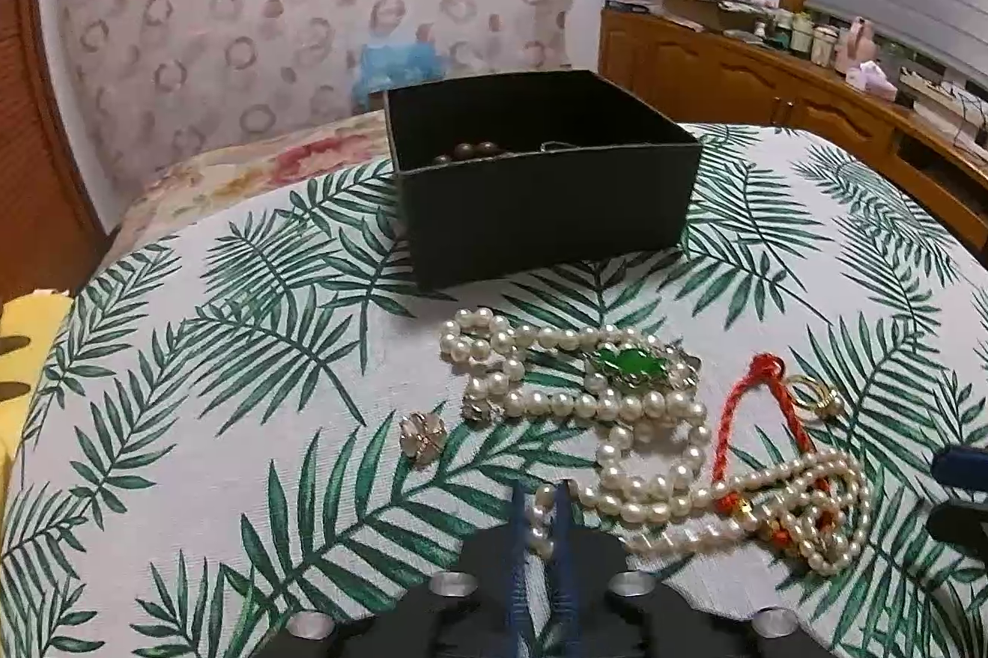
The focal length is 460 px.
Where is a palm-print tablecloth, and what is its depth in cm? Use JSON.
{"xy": [243, 470], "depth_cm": 13.3}
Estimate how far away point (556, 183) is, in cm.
16.5
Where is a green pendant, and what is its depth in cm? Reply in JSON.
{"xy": [628, 364], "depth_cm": 14.9}
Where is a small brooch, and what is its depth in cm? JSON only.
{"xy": [422, 436], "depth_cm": 13.5}
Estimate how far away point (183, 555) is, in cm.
11.1
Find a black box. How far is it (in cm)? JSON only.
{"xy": [542, 200], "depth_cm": 17.0}
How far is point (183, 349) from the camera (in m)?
0.17
